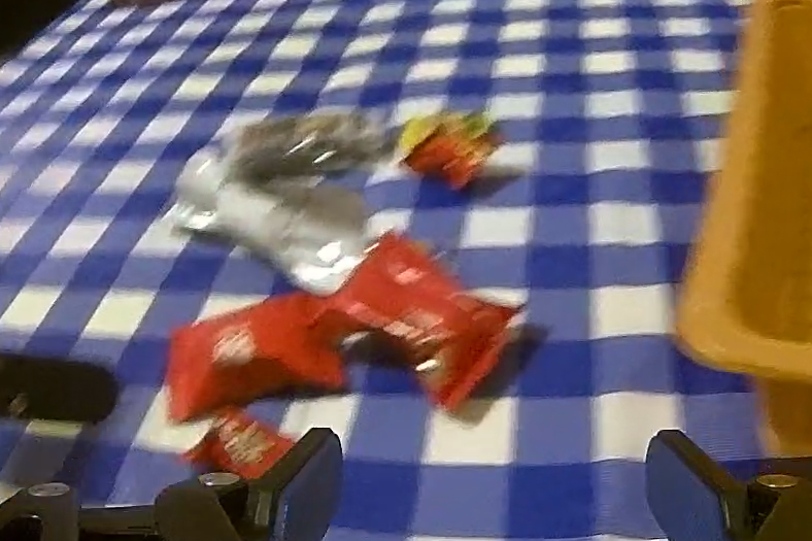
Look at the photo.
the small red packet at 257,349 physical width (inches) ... 1.3
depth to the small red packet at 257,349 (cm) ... 26.3
